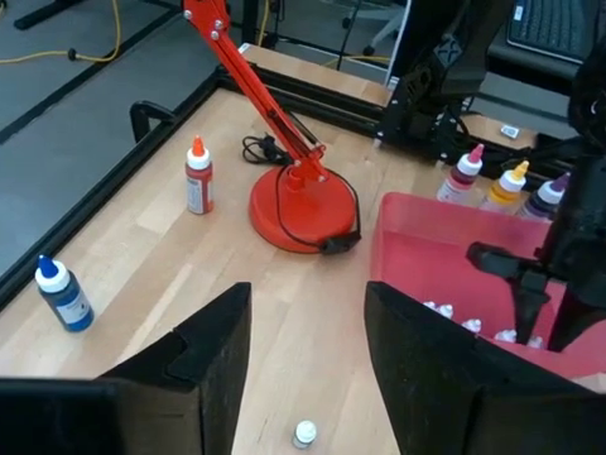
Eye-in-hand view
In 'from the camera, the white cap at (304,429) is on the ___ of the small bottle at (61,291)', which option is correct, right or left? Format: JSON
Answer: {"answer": "right"}
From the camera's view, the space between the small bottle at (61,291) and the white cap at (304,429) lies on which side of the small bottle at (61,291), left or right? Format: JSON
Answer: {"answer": "right"}
